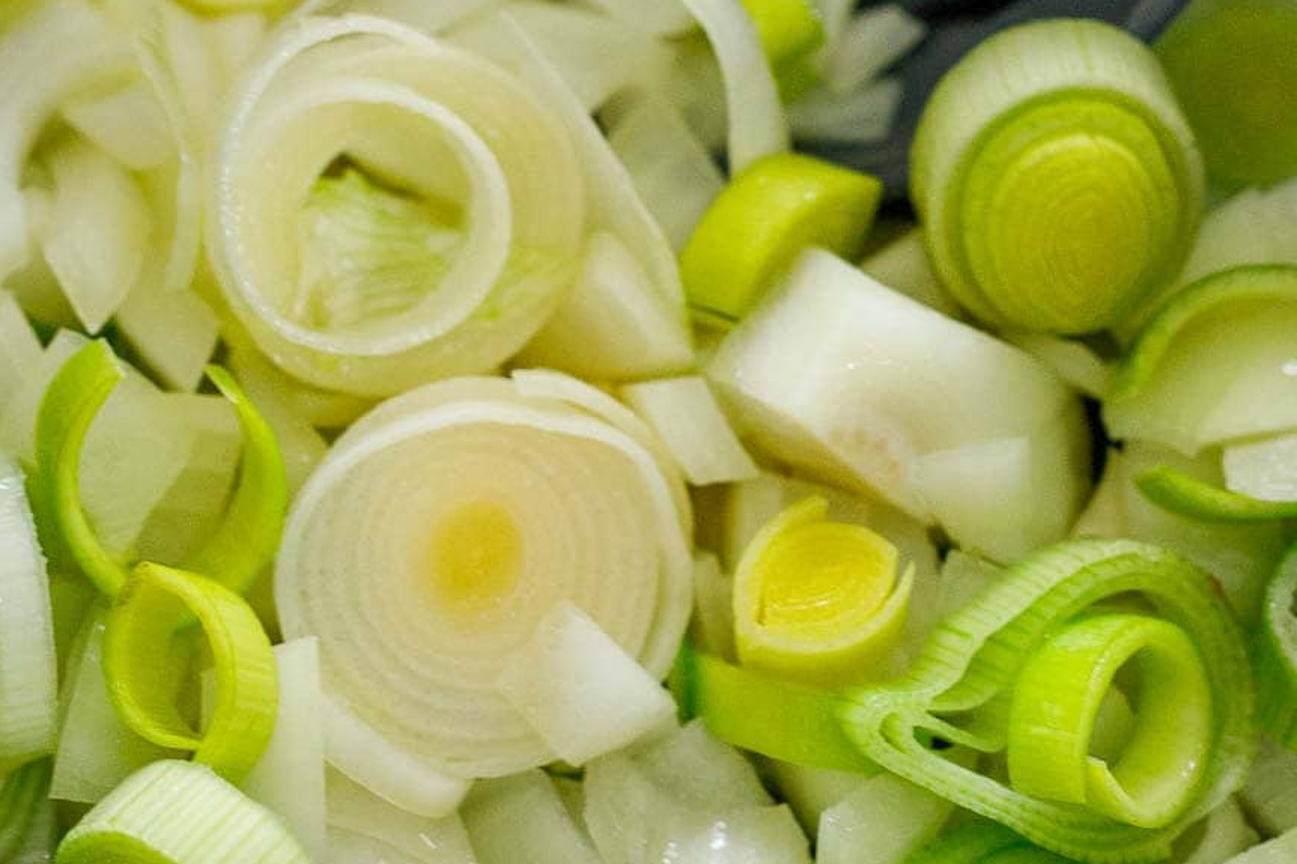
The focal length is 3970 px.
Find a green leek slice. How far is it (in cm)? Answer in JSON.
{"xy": [1057, 702], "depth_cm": 30.1}
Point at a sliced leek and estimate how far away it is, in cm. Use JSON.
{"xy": [480, 557], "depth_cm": 31.5}
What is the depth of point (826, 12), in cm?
35.3
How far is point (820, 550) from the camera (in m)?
0.32
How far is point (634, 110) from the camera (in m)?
0.35
